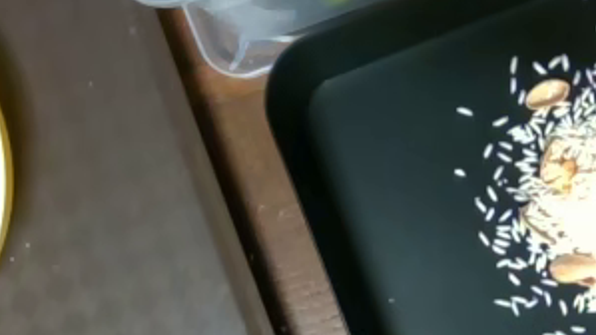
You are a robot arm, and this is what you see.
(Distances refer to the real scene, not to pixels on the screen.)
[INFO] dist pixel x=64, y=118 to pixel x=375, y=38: 5.5 inches
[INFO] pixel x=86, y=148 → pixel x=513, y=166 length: 7.3 inches
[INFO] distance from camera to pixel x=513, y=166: 10.5 inches
